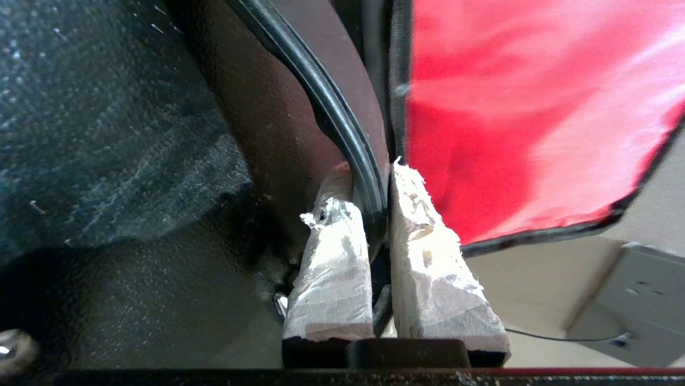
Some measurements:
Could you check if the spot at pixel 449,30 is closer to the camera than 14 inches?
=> yep
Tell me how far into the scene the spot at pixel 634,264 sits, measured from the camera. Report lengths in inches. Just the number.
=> 12.7
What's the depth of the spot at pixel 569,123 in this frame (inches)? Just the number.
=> 9.5
